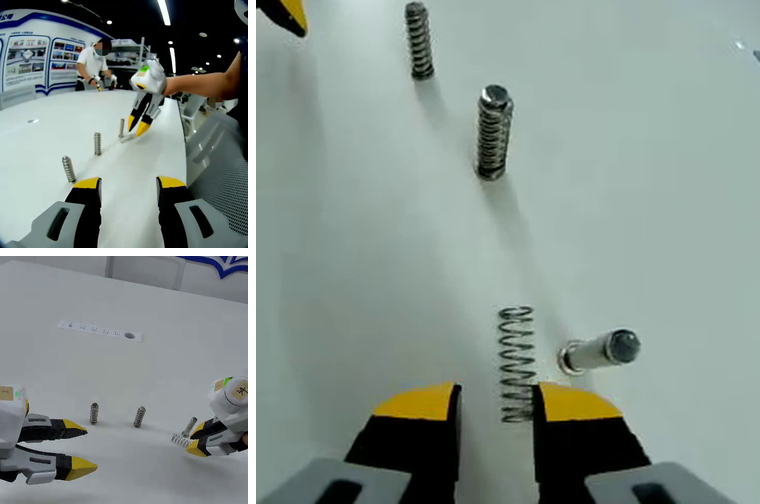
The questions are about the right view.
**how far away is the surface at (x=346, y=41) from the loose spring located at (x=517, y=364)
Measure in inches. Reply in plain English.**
As the crow flies, the loose spring located at (x=517, y=364) to the surface at (x=346, y=41) is 10.9 inches.

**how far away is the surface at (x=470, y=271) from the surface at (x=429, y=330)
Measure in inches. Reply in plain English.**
As the crow flies, the surface at (x=429, y=330) to the surface at (x=470, y=271) is 1.3 inches.

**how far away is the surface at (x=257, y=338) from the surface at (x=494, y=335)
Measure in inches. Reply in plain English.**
As the crow flies, the surface at (x=494, y=335) to the surface at (x=257, y=338) is 4.9 inches.

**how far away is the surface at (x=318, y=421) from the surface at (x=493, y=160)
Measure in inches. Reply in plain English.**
As the crow flies, the surface at (x=493, y=160) to the surface at (x=318, y=421) is 6.2 inches.

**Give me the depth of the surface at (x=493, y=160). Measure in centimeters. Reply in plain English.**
Along the camera's viewing axis, the surface at (x=493, y=160) is 17.2 centimeters out.

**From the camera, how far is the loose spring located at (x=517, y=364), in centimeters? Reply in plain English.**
The distance between the lens and the loose spring located at (x=517, y=364) is 15.0 centimeters.

